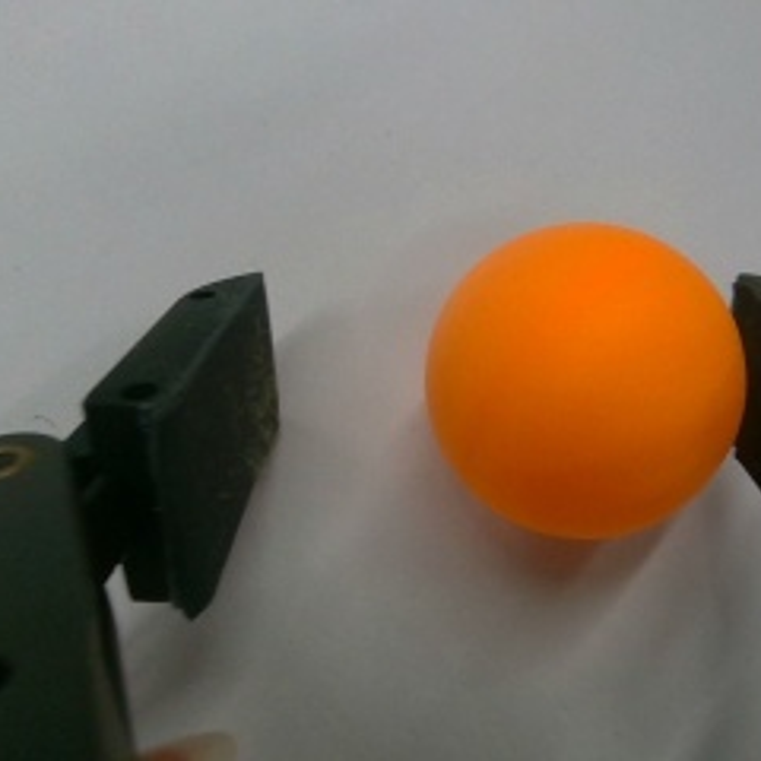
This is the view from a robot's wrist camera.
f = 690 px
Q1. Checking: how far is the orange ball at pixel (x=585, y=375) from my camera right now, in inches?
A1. About 2.9 in.

